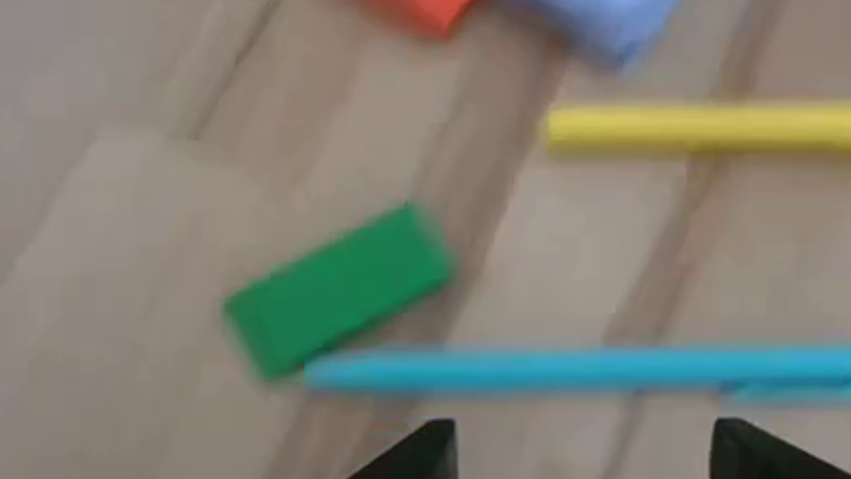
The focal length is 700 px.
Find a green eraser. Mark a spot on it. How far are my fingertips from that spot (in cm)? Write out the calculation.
Where the fingertips would meet: pixel (583, 442), depth: about 10.9 cm
Green eraser: pixel (340, 288), depth: about 15.3 cm
Ahead = object depth - fingertip depth = 15.3 - 10.9 = 4.4 cm
Right of the fingertips: about -4.9 cm
Down from the fingertips: about -2.6 cm
Straight-line distance = sqrt(ahead^2 + right^2 + down^2) = sqrt(4.4^2 + (-4.9)^2 + (-2.6)^2) = 7.1 cm
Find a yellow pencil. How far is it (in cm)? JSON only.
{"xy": [795, 132], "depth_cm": 17.6}
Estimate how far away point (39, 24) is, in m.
0.16
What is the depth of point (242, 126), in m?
0.16
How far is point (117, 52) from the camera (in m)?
0.16
